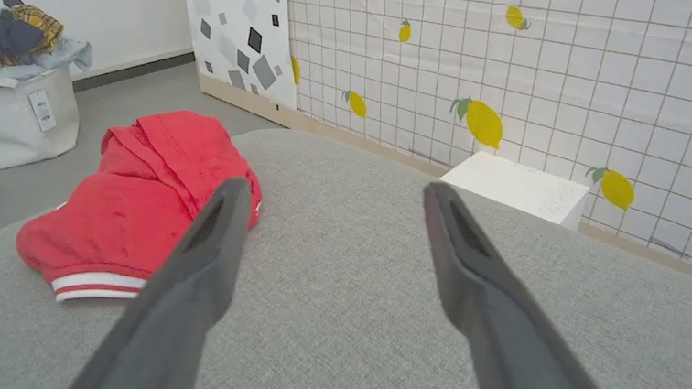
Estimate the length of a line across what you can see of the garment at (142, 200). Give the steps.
Physical span ≈ 17.6 cm
Endpoints: (29, 265), (233, 148)
Span in the image = √((233 − 29)² + (265 − 148)²) = 235 px
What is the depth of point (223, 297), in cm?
8.9
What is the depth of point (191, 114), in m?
0.42
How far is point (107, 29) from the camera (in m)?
1.84
